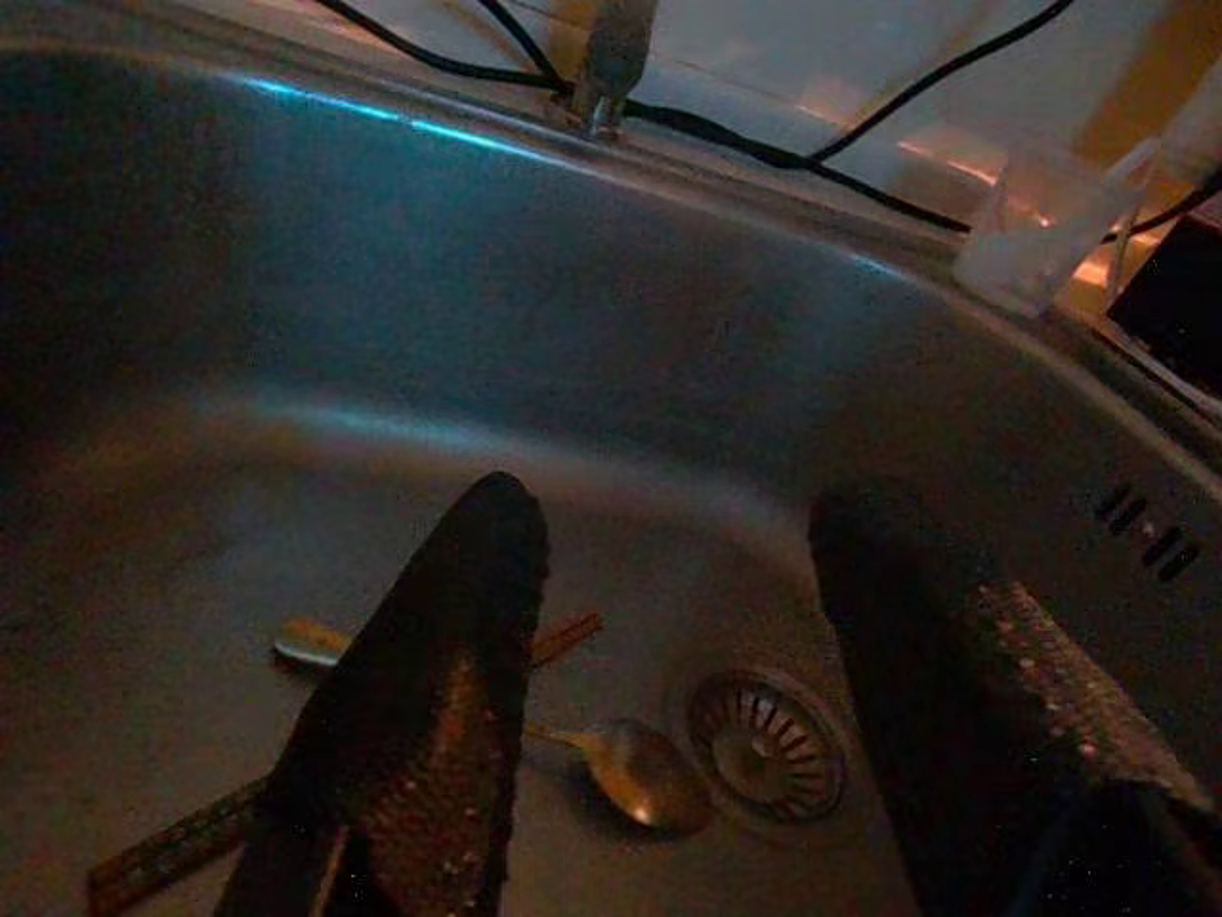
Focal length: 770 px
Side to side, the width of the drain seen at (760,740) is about 8.0 cm.
